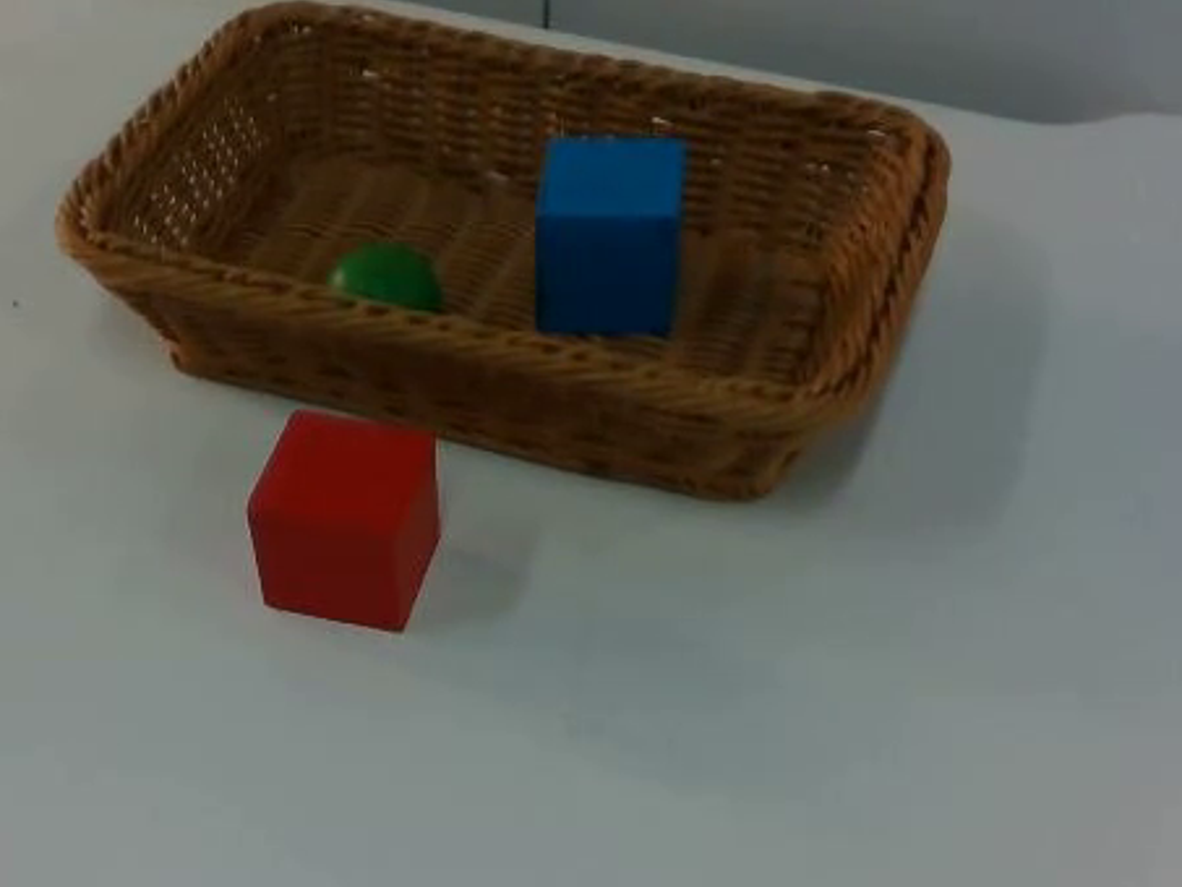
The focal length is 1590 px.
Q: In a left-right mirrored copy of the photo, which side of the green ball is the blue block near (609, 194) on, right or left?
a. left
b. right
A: a
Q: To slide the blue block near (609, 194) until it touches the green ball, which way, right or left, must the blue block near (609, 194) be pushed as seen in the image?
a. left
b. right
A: a
